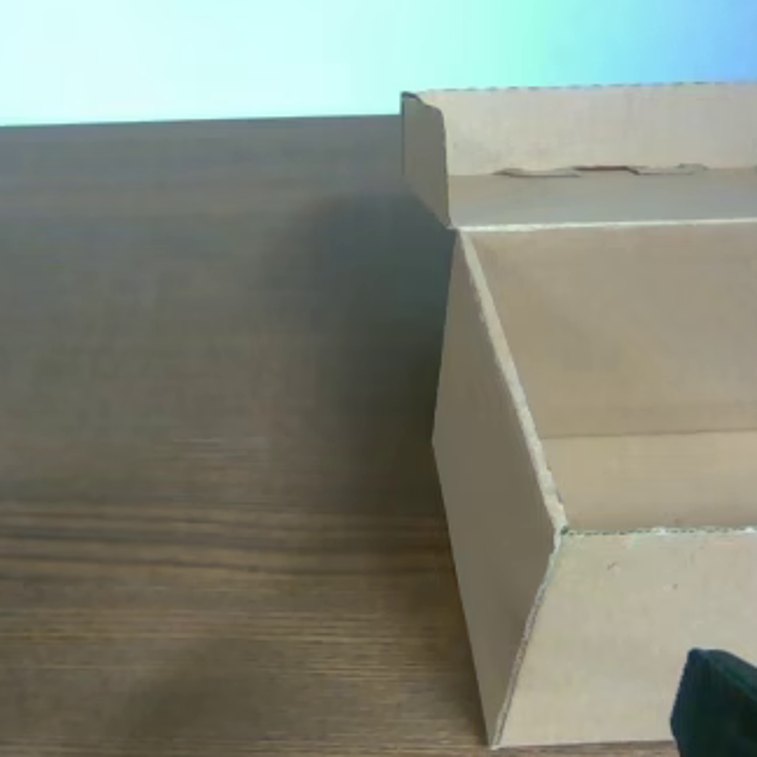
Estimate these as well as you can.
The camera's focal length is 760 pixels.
Q1. tcp to the box @ (751, 440) along the approach axis, how far
a. 215 mm b. 115 mm c. 403 mm d. 754 mm
A1. a.

Q2. How far is the box @ (751, 440) laterally from where the fingertips are?
a. right 184 mm b. left 184 mm
A2. a.

